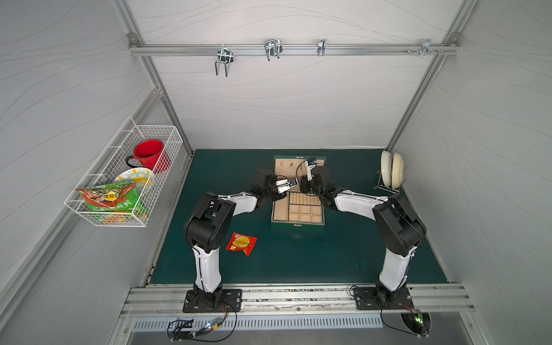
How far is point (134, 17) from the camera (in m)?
0.758
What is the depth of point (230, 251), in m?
0.843
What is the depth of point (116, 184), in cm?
56.0
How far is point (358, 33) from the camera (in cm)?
79.7
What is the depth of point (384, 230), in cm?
52.2
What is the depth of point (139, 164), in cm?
68.8
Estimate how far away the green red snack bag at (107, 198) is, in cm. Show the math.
Opposite edges: (107, 184), (107, 211)
Physical size: about 7.1 cm
Apparent size = 211 - 184 = 27 px
Focal length: about 210 px
Distance = focal length * physical size / apparent size = 210 * 7.1 / 27 = 55.2 cm
